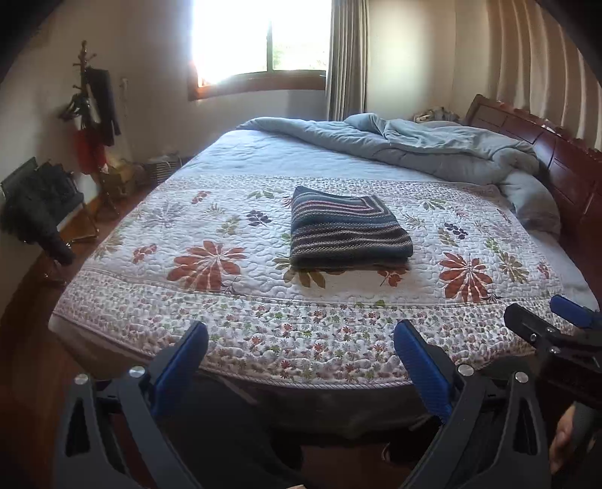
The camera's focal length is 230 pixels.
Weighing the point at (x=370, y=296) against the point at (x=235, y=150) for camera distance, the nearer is the point at (x=370, y=296).
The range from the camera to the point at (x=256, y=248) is 0.521 m.
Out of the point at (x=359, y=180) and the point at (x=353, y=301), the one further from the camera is the point at (x=359, y=180).
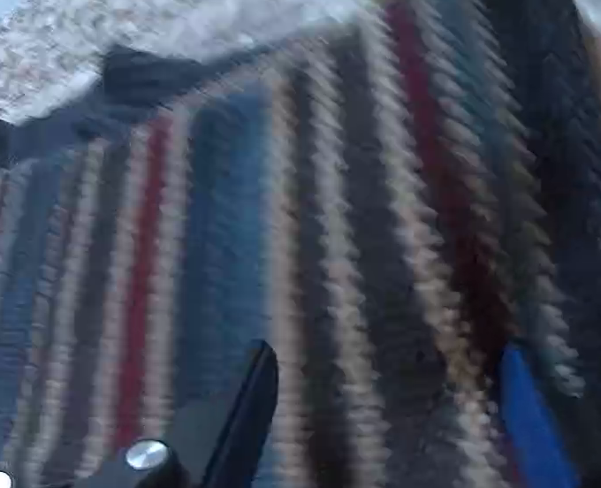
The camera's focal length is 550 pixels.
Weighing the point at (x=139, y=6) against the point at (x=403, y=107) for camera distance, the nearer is the point at (x=403, y=107).
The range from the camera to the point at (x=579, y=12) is 0.149 m.
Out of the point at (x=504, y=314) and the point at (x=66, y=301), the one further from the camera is the point at (x=66, y=301).
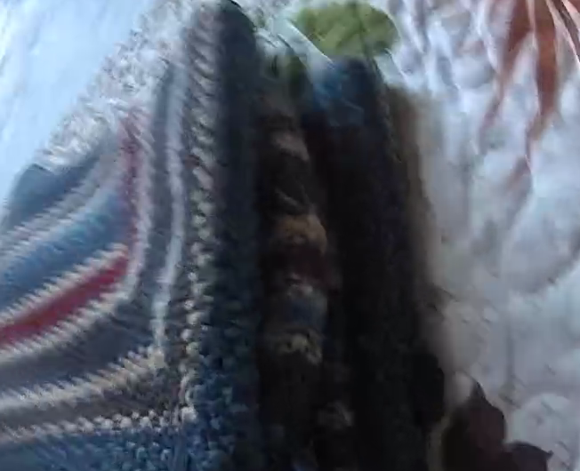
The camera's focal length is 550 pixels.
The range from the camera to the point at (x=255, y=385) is 0.125 m.
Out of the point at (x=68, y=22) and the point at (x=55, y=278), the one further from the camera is the point at (x=68, y=22).
